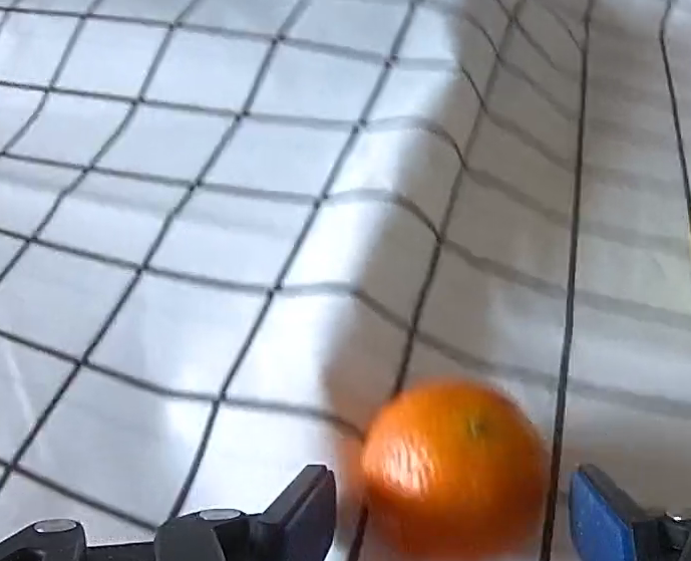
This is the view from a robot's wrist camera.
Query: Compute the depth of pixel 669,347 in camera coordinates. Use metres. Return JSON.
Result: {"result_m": 0.230}
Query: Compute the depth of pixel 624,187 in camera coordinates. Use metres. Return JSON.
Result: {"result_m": 0.294}
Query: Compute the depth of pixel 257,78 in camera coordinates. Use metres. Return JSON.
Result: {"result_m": 0.292}
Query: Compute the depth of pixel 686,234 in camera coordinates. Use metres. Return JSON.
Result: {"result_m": 0.274}
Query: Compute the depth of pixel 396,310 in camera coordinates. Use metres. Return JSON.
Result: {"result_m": 0.218}
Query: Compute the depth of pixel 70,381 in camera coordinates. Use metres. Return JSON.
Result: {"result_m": 0.208}
